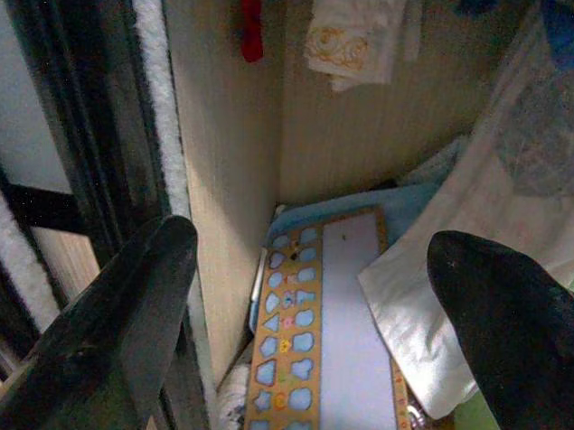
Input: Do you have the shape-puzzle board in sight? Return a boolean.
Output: True
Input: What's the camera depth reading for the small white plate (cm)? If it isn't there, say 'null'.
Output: null
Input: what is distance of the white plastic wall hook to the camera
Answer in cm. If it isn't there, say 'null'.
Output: null
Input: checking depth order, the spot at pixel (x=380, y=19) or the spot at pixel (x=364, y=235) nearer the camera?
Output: The spot at pixel (x=380, y=19) sits closer.
